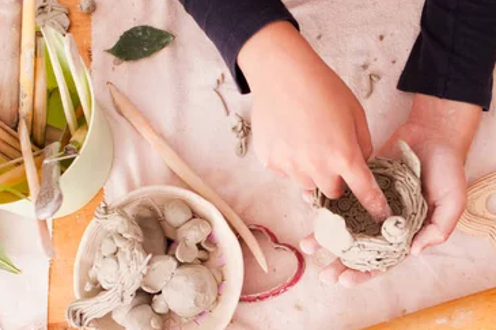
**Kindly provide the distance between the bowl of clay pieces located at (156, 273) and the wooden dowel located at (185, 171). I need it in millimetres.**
approx 103 mm

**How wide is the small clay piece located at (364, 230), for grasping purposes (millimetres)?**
About 92 mm, judging by the image.

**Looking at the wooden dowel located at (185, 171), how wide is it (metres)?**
Somewhere near 0.012 m.

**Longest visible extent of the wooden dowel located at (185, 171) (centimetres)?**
close to 20.8 cm

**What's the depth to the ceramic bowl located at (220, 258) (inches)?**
Depth: 26.8 in.

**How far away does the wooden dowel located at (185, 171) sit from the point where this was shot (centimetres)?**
It's about 70.2 cm away.

